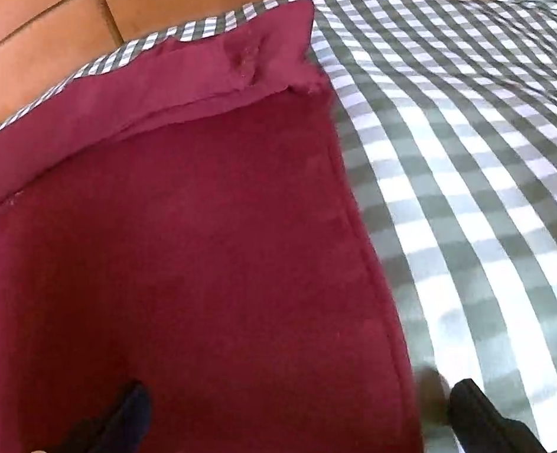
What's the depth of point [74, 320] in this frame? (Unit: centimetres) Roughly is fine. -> 16 centimetres
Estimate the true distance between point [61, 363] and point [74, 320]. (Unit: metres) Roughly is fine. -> 0.02 metres
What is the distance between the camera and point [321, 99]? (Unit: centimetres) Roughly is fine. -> 23 centimetres
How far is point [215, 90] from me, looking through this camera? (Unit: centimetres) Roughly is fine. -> 25 centimetres
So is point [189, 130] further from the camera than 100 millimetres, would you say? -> Yes
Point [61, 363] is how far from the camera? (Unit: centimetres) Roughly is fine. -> 14 centimetres
